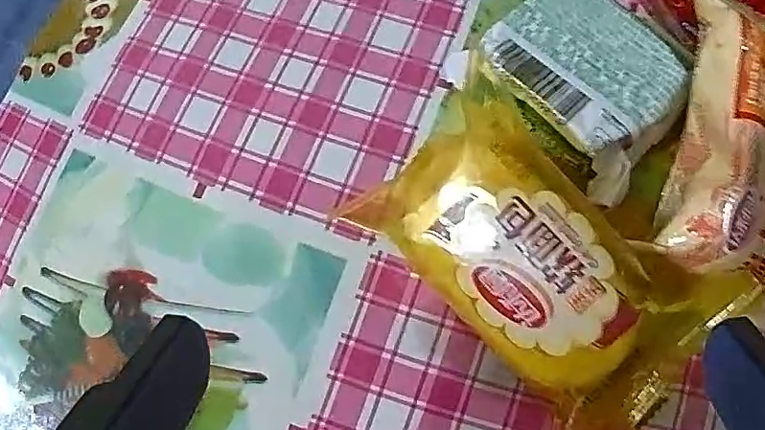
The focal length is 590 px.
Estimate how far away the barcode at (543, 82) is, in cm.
18.4
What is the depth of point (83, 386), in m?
0.156
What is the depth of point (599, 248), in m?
0.132
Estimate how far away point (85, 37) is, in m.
0.205
